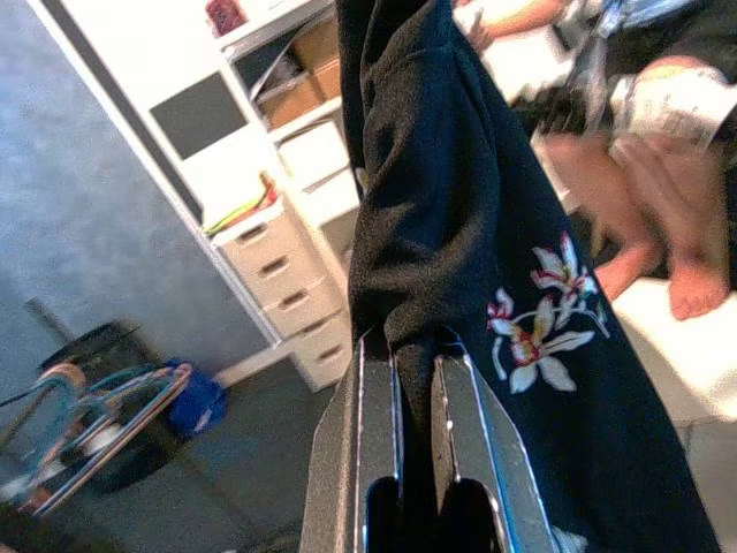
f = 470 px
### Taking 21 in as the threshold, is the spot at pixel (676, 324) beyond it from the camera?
Yes.

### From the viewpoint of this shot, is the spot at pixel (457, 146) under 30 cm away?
Yes.

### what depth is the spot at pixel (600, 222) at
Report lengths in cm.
106.8 cm.

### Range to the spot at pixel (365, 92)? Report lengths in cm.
11.8 cm.

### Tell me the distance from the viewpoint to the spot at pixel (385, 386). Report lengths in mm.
76 mm.

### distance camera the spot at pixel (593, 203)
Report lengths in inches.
40.8 in.

